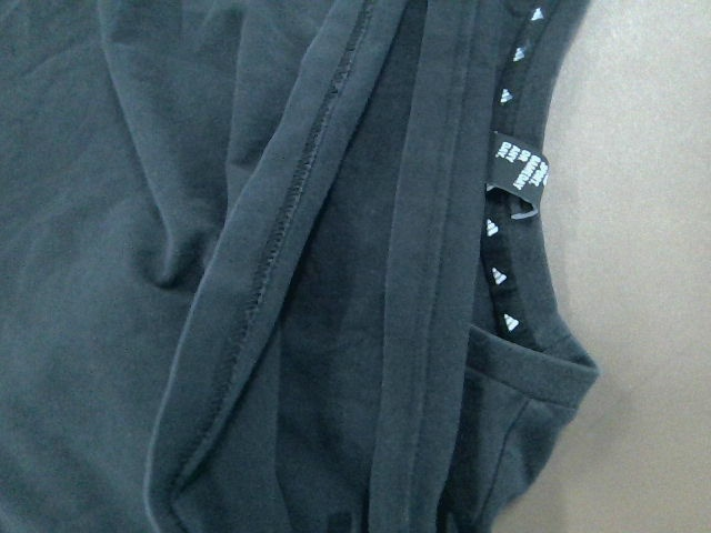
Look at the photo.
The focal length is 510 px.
(1) Distance of pixel x=111, y=262 from the lens?
Options: 4.5 inches | 8.9 inches
Solution: 8.9 inches
(2) Please estimate how far pixel x=532, y=320 lies from pixel x=12, y=362.
Options: 21.1 inches | 33.1 inches | 13.4 inches | 8.5 inches
Solution: 8.5 inches
(3) depth from camera for pixel x=458, y=251
Options: 4.5 inches | 7.6 inches | 12.8 inches
Solution: 7.6 inches
(4) what depth is pixel x=512, y=278 at
Options: 3.6 inches | 7.5 inches
Solution: 7.5 inches
